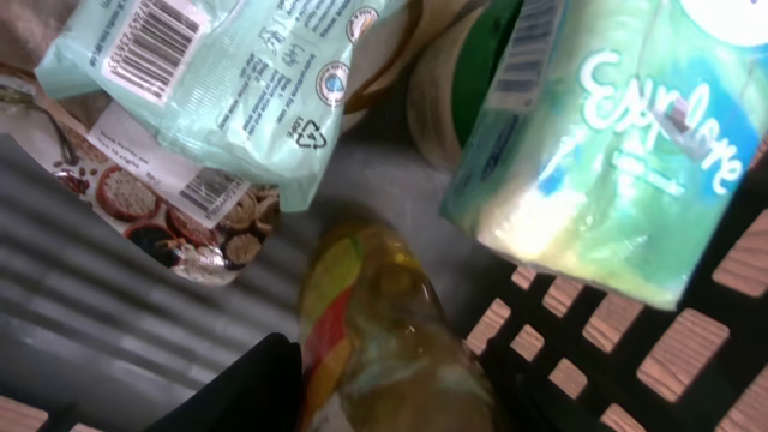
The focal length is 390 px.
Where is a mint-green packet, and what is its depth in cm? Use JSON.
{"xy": [622, 124], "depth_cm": 6.8}
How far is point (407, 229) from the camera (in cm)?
18.6
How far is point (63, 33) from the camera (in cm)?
10.2
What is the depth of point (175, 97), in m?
0.110
